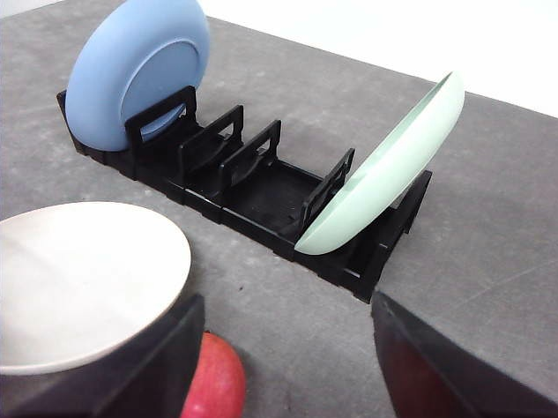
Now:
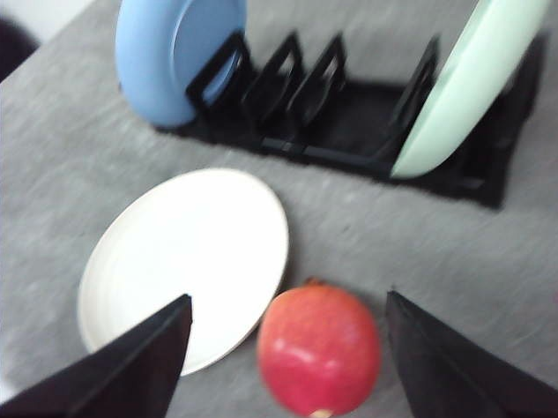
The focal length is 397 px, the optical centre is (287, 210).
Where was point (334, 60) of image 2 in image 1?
[270, 140]
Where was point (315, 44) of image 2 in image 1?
[254, 121]
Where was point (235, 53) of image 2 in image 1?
[182, 105]
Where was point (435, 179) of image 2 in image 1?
[325, 264]
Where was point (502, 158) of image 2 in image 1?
[379, 259]
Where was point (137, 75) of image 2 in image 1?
[84, 95]
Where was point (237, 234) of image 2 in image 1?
[134, 269]
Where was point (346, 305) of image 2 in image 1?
[228, 355]
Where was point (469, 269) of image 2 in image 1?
[336, 346]
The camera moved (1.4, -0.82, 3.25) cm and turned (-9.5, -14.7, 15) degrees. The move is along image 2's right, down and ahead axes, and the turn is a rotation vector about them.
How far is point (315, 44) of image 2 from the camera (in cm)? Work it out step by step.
Same point in image 1: (254, 121)
Lens distortion: small
Without the rotation = (254, 121) rotated by (9.5, 14.7, -15) degrees = (324, 47)
Parallax in x = 324 - 315 = 9 px, too small to triangulate
Depth ≈ 50.8 cm
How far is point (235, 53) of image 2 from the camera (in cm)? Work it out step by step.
Same point in image 1: (182, 105)
Lens distortion: small
Without the rotation = (182, 105) rotated by (9.5, 14.7, -15) degrees = (250, 56)
Parallax in x = 250 - 235 = 15 px
Pixels from centre = 250 - 287 = -37 px
Depth = (focal length × move right - pixels from centre × move ahead) / parallax = (397 × 1.4 - (-37) × 3.25) / 15 = (555.8 - (-120.25)) / 15 = 676.05 / 15 = 45.1 cm
